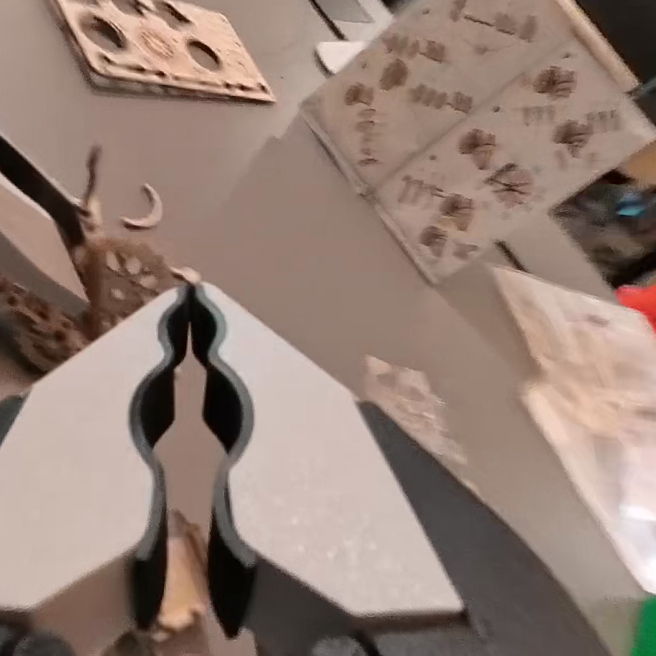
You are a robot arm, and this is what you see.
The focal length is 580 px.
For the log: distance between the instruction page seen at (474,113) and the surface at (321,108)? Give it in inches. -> I'd say 4.2in.
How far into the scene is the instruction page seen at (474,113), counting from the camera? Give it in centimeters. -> About 45.2cm.
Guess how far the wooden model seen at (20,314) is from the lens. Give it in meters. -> Maybe 0.201m.
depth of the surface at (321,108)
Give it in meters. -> Its depth is about 0.448m.
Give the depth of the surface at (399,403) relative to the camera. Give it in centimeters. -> About 35.7cm from the camera.
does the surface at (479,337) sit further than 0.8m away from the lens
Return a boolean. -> false
